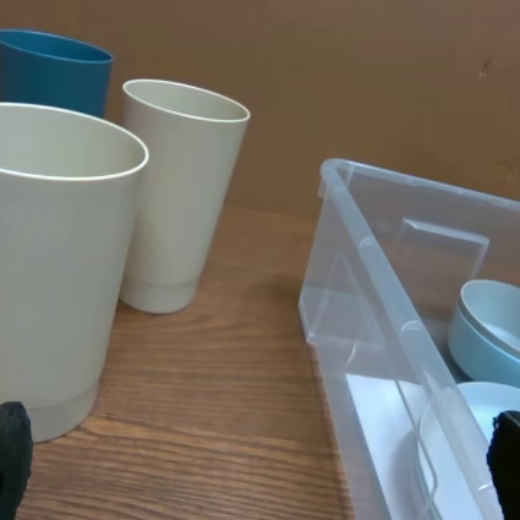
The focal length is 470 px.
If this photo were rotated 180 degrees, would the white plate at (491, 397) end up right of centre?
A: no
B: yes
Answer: A
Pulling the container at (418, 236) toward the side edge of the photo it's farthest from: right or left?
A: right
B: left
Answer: B
